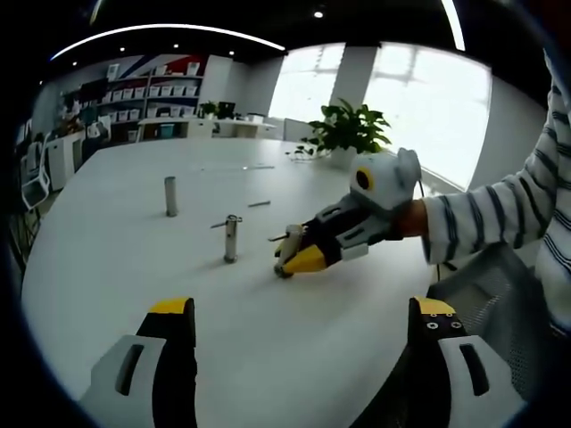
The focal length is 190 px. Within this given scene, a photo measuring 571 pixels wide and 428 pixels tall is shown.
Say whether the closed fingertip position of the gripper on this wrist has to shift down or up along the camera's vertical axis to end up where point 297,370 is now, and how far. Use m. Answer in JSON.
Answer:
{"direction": "down", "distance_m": 0.078}

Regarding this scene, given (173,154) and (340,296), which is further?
(173,154)

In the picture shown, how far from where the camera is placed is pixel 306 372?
0.424ft

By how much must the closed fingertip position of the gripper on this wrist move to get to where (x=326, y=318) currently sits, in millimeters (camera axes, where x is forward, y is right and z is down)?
(74, 27, 54)

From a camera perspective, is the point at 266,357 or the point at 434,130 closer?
the point at 266,357

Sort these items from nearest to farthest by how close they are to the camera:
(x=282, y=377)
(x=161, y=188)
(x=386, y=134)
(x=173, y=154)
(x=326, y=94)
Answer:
(x=282, y=377), (x=161, y=188), (x=173, y=154), (x=386, y=134), (x=326, y=94)

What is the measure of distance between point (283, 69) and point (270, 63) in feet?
2.303

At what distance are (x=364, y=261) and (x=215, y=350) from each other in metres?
0.257

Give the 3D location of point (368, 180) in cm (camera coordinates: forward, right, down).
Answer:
(19.8, 7.7, -4.2)

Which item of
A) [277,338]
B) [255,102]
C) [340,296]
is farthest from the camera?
[255,102]

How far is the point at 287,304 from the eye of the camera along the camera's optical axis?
0.643 ft

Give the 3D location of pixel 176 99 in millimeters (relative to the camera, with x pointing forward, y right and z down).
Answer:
(3357, -3132, -3046)

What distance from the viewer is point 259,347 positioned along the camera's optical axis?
0.143 meters

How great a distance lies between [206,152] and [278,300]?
0.673m

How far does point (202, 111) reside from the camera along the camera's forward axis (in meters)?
2.660

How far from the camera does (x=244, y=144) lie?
950 millimetres

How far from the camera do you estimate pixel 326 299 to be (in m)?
0.215

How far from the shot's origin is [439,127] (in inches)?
66.60

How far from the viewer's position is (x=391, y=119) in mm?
2147

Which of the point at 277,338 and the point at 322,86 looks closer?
the point at 277,338

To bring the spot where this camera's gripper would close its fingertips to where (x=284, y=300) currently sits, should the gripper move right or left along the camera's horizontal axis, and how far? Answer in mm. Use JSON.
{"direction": "left", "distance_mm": 20}

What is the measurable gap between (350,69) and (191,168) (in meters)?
3.092

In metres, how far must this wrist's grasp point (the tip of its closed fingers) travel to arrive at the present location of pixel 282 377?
0.082

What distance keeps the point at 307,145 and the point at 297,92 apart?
2769mm

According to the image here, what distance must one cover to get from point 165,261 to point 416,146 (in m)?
2.689

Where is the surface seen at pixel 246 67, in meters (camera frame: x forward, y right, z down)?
(4.237, -1.582, -4.608)

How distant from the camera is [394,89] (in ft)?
6.430
